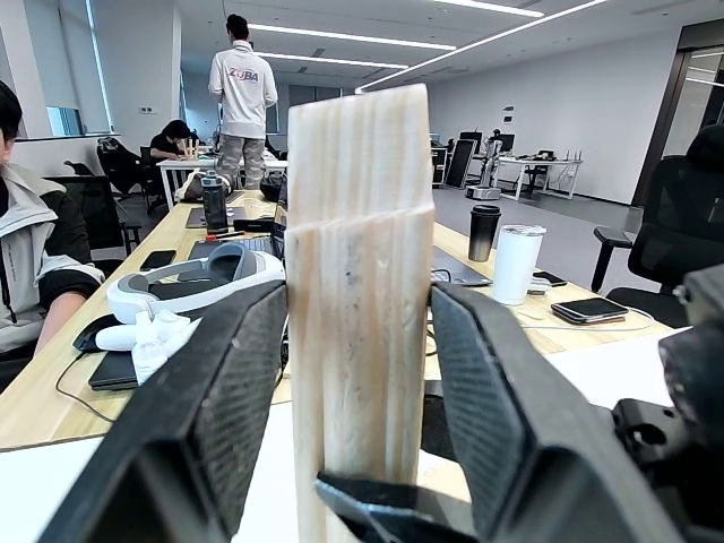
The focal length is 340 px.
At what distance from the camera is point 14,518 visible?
31.0 centimetres

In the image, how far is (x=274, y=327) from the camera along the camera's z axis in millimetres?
85

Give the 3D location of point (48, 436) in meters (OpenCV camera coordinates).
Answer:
(-0.373, 0.186, 0.407)

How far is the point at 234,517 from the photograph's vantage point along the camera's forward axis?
66 millimetres

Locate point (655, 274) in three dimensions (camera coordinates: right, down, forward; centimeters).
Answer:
(125.4, -2.8, 145.3)

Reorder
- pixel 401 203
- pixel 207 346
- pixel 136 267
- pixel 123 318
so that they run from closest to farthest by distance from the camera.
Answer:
pixel 207 346 < pixel 401 203 < pixel 123 318 < pixel 136 267

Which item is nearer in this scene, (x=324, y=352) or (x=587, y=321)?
(x=324, y=352)

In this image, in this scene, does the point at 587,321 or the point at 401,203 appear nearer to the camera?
the point at 401,203

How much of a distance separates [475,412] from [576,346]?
694mm

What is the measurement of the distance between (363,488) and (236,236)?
125.8 centimetres

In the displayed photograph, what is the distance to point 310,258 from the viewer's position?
96mm

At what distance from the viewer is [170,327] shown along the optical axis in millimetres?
520

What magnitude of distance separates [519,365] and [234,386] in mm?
53

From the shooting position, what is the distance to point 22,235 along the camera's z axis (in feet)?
2.562

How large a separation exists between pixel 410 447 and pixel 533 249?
0.741 metres

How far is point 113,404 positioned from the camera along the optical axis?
460mm

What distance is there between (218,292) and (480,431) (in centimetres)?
57.2

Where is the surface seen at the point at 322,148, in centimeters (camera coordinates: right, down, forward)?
(-1.0, -3.8, 9.8)

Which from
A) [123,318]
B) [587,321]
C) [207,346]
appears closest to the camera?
[207,346]

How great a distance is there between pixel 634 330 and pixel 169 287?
0.929 meters

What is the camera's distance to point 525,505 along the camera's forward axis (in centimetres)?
5.4

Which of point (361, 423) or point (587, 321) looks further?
point (587, 321)

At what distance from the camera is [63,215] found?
33.60 inches
